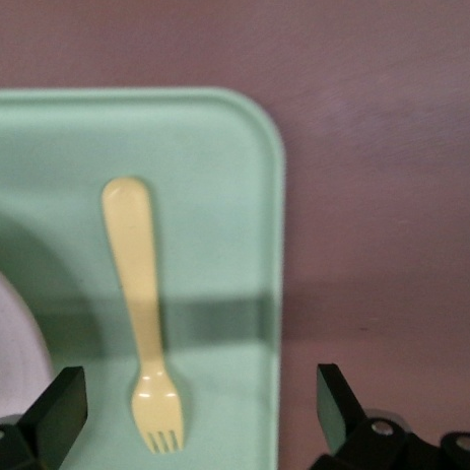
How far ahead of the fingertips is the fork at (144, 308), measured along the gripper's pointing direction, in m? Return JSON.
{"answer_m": 0.040}
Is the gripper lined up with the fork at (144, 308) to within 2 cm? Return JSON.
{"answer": false}
